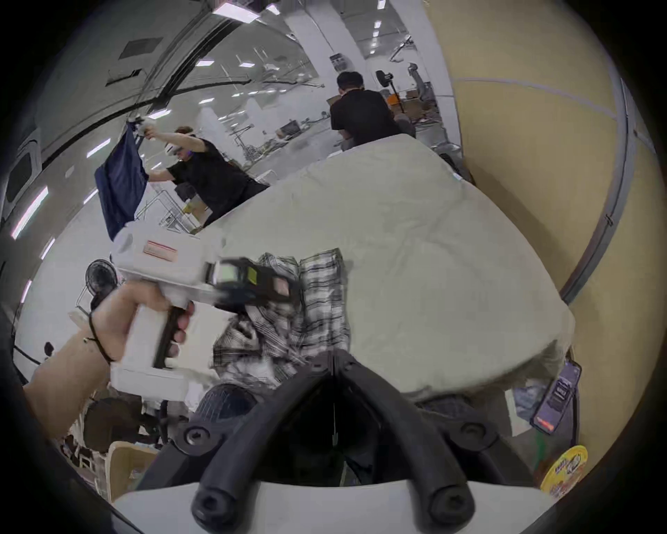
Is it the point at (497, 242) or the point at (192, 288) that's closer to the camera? point at (192, 288)
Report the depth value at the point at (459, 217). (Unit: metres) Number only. 0.356
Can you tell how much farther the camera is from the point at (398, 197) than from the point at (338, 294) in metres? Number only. 0.161
